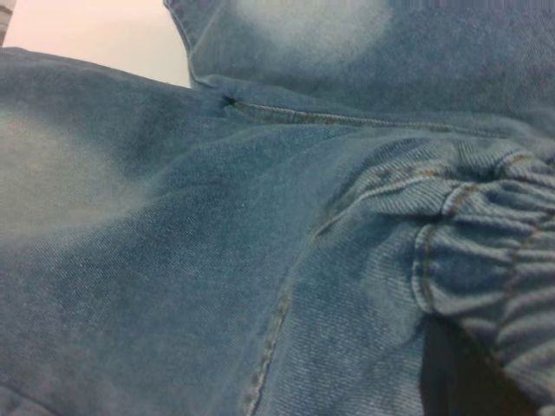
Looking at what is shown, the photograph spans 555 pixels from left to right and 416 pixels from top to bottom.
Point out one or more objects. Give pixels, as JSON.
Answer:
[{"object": "ruched band", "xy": [486, 269]}]

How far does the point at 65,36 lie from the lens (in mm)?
666

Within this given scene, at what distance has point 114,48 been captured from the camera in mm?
582

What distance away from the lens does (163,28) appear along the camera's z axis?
0.525m

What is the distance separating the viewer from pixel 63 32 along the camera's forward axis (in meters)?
0.672
